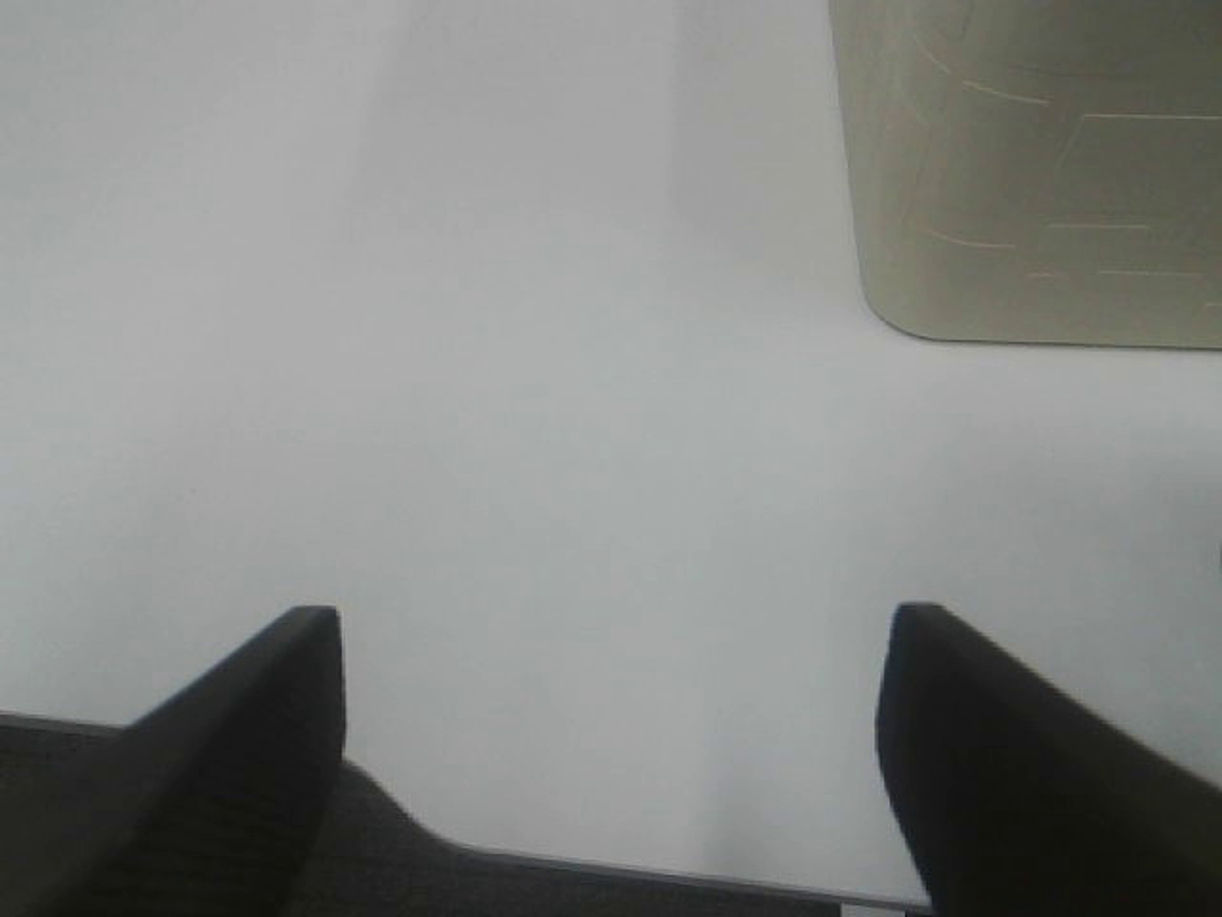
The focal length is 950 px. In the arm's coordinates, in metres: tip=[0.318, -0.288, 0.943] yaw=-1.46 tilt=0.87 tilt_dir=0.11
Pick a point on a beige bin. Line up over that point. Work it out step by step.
Beige bin: pixel (1032, 172)
Going straight down, the gripper lands at: (594, 842)
Error right in the image ≈ 0.146 m
Error up in the image ≈ 0.200 m
Image right, in the arm's axes = (cos(yaw), sin(yaw)) = (cos(-1.46), sin(-1.46)) = (0.111, -0.994)
Image up, in the arm's axes = (-sin(yaw), cos(yaw)) = (0.994, 0.111)
Move = error right × image right + error up × image up = 0.146 × (0.111, -0.994) + 0.200 × (0.994, 0.111) = (0.215, -0.123) m
Target = tip + move = (0.318, -0.288) + (0.215, -0.123) = (0.533, -0.411) m
Distance to move = √(0.215² + (-0.123)²) = 0.248 m
Lined up before moving (within 0.02 m)? 0.248 ≥ 0.02, so no
